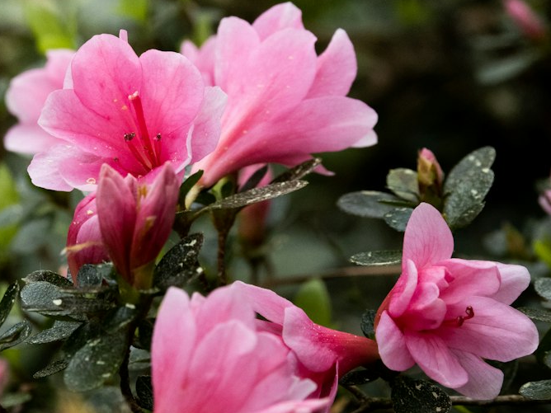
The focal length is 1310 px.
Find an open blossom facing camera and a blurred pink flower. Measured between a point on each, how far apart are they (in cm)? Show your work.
Open blossom facing camera: at (126, 115), depth ≈ 33.4 cm
Blurred pink flower: at (280, 92), depth ≈ 34.2 cm
Difference in the image plane ≈ 4.1 cm
Depth difference = 34.2 - 33.4 = 0.8 cm
Straight-line distance = sqrt(difference in the image plane^2 + depth difference^2) = sqrt(4.1^2 + 0.8^2) = 4.2 cm
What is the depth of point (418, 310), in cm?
31.6
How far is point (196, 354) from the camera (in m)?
0.293
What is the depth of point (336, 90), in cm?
35.1
